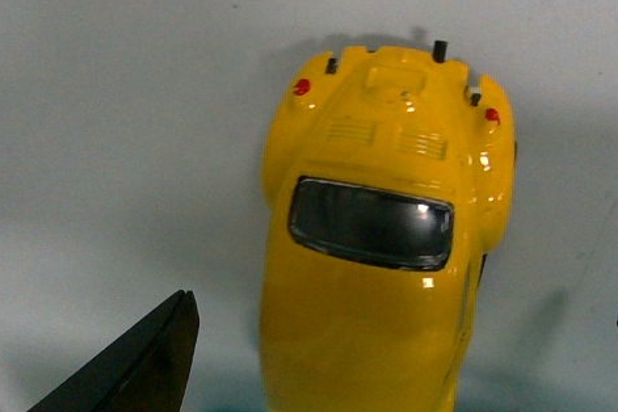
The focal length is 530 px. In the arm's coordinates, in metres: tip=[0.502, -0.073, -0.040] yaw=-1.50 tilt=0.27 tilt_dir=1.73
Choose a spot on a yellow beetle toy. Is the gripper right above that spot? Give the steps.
Yellow beetle toy: pixel (381, 257)
Going straight down, the gripper lands at: (398, 295)
Gap right in the picture: about 0.000 m
Gap up in the picture: about 0.023 m
Picture right, in the arm's axes = (cos(yaw), sin(yaw)) = (cos(-1.50), sin(-1.50)) = (0.071, -0.997)
Picture up, in the arm's axes = (-sin(yaw), cos(yaw)) = (0.997, 0.071)
Move = gap right * picture right + gap up * picture up = 0.000 * (0.071, -0.997) + 0.023 * (0.997, 0.071) = (0.023, 0.002) m
New position = tip + move = (0.502, -0.073) + (0.023, 0.002) = (0.525, -0.071) m
Length of the move = sqrt(0.023^2 + 0.002^2) = 0.023 m
Lined up (within 0.02 m)? 0.023 >= 0.02, so no
